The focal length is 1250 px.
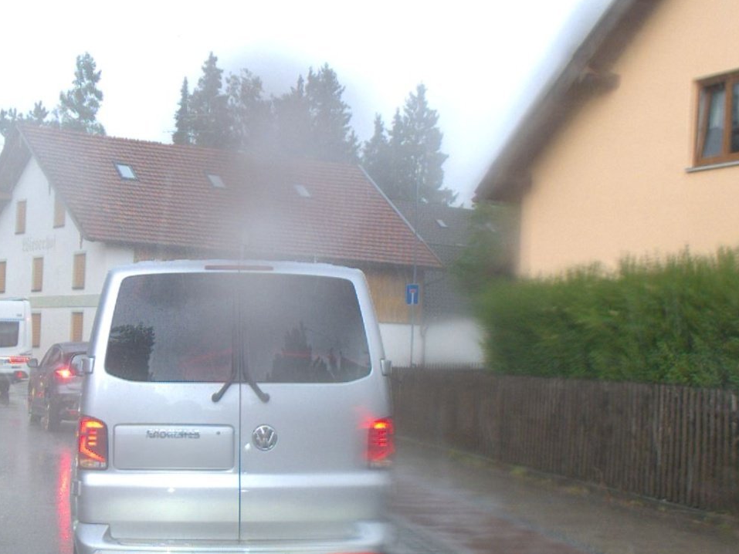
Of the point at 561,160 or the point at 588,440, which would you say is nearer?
the point at 588,440

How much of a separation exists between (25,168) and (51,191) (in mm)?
2855

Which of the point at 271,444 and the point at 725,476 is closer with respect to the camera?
the point at 271,444

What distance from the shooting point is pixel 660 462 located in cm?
1166

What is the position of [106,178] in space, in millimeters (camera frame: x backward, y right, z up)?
(-46735, -9974, 3567)

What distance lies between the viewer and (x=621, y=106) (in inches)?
767

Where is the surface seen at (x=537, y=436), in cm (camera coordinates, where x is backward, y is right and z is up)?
(-1433, 189, -172)

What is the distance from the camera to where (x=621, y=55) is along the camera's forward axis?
64.2 feet

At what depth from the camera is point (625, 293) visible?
12.7 meters

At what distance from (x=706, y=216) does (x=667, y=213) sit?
0.72m

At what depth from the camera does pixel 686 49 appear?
60.5ft

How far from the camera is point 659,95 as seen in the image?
1888 cm

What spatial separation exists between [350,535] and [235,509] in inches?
24.4

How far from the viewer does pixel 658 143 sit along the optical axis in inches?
741

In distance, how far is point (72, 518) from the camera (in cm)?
635

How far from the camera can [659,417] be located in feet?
38.4

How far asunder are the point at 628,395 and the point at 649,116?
7662mm

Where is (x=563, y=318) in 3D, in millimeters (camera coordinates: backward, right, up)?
(-14136, 2135, -445)

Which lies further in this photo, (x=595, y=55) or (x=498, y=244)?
(x=498, y=244)

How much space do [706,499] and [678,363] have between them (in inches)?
52.8

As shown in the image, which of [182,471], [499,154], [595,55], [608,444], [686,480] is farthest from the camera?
[499,154]

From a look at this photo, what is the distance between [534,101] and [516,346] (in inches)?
234

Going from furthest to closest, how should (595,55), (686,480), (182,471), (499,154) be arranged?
(499,154)
(595,55)
(686,480)
(182,471)
